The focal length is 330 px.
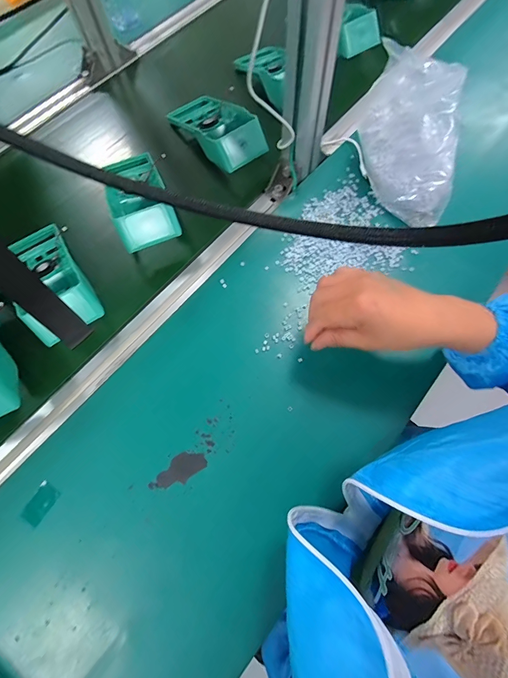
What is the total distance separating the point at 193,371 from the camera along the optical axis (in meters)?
0.394

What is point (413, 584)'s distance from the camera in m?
0.230

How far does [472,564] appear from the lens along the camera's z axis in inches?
8.59

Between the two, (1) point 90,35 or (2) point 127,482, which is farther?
(1) point 90,35

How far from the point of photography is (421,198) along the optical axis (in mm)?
437

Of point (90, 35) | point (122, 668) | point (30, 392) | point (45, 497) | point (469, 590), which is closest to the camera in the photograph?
point (469, 590)

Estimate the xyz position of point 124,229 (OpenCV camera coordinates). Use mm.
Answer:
(-169, -144, 428)

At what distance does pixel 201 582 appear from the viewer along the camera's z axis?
0.322 m

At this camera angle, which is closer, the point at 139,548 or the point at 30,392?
the point at 139,548

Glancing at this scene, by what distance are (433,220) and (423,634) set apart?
1.464ft

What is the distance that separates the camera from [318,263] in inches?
17.37

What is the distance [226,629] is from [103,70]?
0.857 meters

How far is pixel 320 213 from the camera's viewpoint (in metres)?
0.470

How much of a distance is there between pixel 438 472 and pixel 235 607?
0.770ft

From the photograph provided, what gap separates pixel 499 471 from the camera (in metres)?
0.206

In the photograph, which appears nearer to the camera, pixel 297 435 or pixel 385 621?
pixel 385 621

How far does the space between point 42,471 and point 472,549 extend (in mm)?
402

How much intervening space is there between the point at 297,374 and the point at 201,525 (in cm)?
19.0

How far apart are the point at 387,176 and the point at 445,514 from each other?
1.368 feet

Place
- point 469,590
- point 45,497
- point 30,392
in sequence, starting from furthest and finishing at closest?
point 30,392 > point 45,497 > point 469,590

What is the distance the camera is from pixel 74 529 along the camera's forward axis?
336 millimetres

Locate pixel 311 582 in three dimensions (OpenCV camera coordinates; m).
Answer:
(0.041, 0.171, 0.230)

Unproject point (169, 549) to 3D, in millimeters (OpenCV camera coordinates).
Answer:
(-85, 212, 330)
